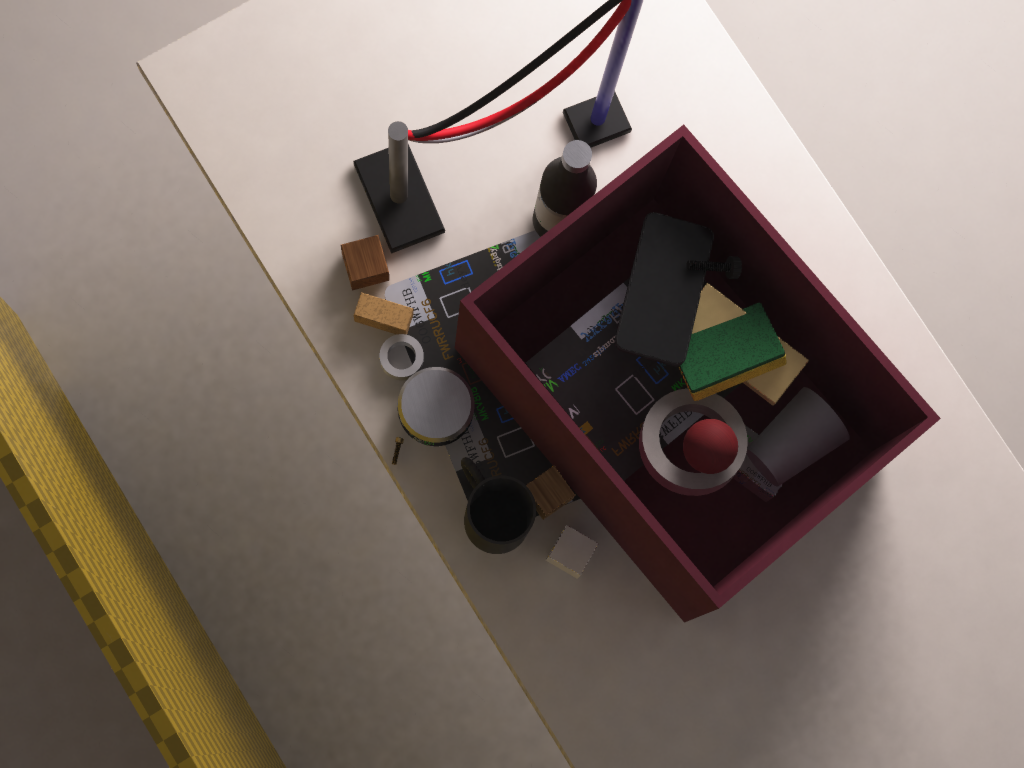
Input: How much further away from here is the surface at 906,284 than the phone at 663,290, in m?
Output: 0.85 meters.
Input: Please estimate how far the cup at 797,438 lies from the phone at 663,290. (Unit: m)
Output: 0.22 meters.
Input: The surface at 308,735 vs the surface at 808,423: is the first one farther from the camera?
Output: Yes.
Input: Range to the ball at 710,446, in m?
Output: 1.77 meters.
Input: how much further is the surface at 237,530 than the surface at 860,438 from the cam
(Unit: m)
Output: 0.57 meters.
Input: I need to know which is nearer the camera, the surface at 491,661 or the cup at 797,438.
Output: The cup at 797,438.
